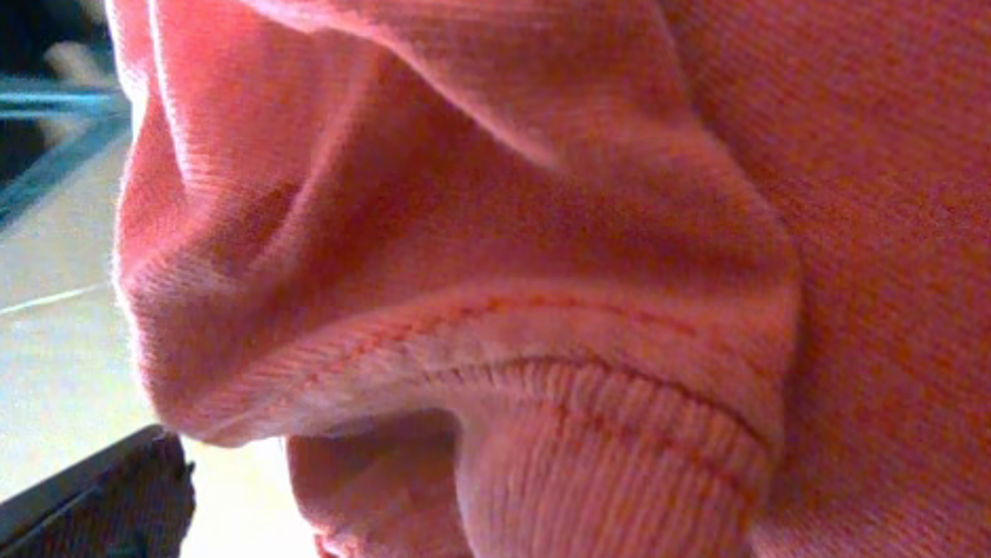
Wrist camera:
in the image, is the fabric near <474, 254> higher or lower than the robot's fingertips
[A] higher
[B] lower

A

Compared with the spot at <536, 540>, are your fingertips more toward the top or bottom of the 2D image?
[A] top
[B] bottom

A

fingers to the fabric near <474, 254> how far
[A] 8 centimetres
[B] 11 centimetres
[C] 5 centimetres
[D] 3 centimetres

D

